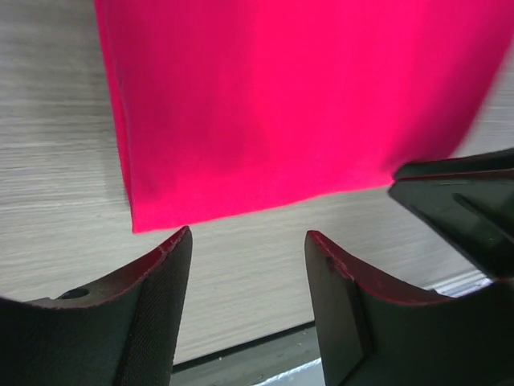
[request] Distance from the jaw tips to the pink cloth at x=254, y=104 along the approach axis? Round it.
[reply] 3 in
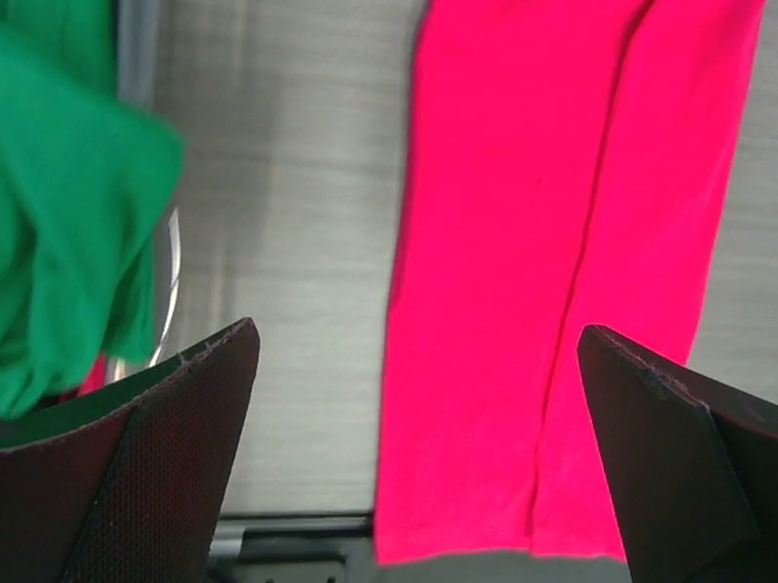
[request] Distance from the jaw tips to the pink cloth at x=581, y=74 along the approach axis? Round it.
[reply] 8 in
